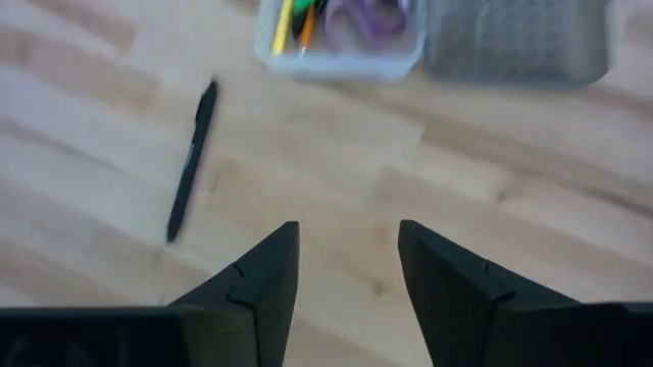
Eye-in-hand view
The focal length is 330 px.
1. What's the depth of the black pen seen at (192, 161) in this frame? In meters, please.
approx. 0.28m
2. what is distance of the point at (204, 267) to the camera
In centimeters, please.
approx. 27cm
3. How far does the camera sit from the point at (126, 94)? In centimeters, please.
approx. 31cm
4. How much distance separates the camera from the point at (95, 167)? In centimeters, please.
approx. 29cm
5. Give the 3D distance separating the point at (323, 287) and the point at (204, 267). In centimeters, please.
approx. 10cm
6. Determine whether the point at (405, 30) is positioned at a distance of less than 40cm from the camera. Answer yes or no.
yes
